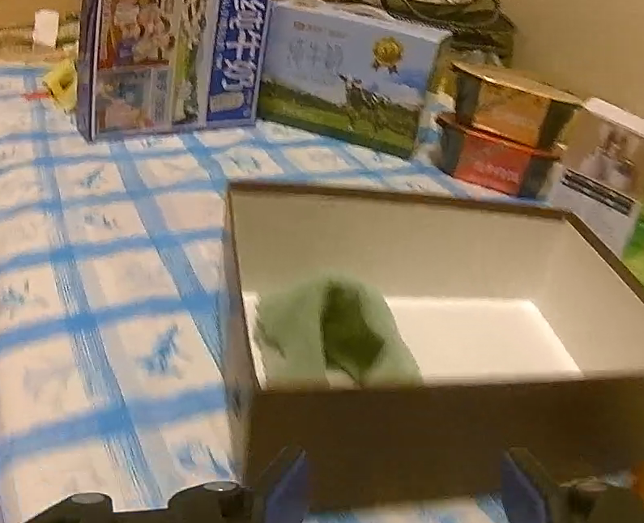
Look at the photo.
As far as I can tell, the spot at pixel (427, 70) is 0.875 m from the camera.
Taking depth into account, the spot at pixel (90, 31) and the spot at pixel (510, 298) are 0.650 m apart.
The depth of the spot at pixel (321, 31) is 0.903 m.
From the spot at pixel (424, 159) to the spot at pixel (238, 247) it is 0.520 m.
From the spot at pixel (427, 70) to the spot at pixel (321, 31) it is 0.177 m.
